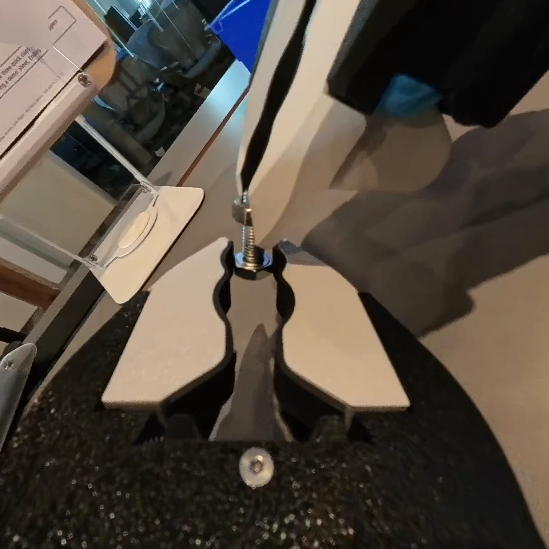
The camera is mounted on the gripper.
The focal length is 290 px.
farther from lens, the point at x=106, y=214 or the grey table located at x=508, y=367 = the point at x=106, y=214
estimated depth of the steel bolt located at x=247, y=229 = 12 cm
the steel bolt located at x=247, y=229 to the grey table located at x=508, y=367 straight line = 11 cm
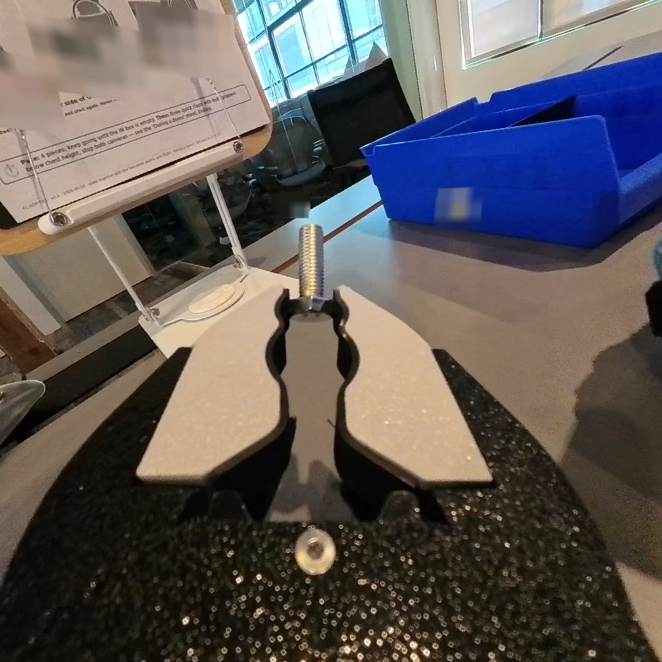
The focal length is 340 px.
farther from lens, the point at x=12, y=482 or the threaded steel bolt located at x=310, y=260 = the point at x=12, y=482
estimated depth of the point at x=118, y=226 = 321 cm
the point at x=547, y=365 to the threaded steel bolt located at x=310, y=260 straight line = 16 cm
